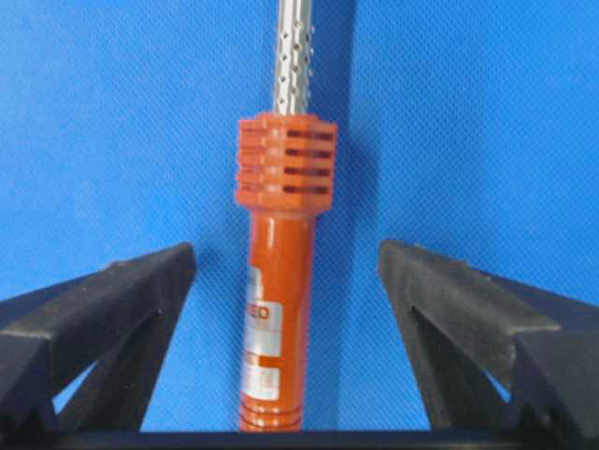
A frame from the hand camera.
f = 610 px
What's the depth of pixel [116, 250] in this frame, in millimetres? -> I'd estimate 168 mm.
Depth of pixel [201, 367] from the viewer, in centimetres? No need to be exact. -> About 17 cm.
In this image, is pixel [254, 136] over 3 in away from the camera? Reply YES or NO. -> YES
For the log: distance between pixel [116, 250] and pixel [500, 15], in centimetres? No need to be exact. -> Estimated: 12 cm.
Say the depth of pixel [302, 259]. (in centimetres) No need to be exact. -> I'd estimate 16 cm.
